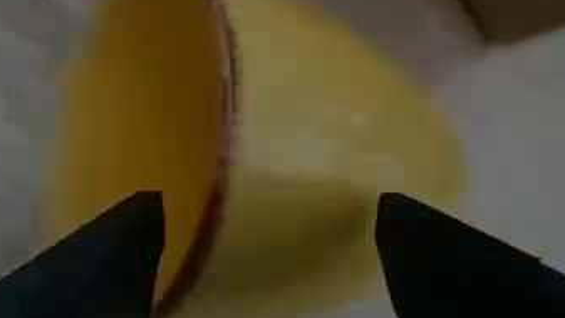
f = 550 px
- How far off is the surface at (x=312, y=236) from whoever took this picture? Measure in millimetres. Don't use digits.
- One hundred six millimetres
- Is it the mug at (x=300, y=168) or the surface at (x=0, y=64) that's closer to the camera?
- The mug at (x=300, y=168)
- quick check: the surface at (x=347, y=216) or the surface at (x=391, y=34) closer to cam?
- The surface at (x=347, y=216)
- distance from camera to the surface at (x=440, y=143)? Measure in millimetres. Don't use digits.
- One hundred forty millimetres
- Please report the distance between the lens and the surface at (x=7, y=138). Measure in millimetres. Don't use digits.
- One hundred forty-six millimetres
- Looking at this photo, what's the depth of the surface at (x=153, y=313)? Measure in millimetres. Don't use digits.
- Ninety-four millimetres
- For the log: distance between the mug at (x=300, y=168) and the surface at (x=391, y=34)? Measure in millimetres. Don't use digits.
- One hundred fifty-four millimetres
